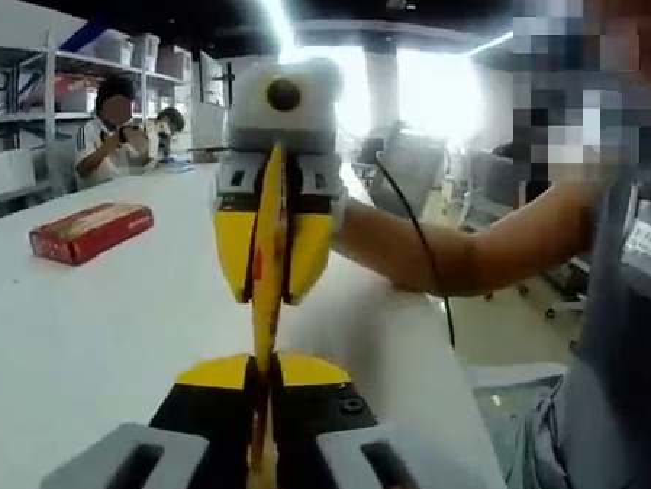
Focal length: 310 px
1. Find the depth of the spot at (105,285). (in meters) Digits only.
0.354
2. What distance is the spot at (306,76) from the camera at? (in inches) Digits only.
7.6
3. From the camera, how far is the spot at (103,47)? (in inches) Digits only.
87.9
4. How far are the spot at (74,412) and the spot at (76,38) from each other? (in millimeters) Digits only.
3929
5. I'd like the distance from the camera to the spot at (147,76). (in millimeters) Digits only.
2833
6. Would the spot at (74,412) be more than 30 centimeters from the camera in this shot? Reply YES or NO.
NO.
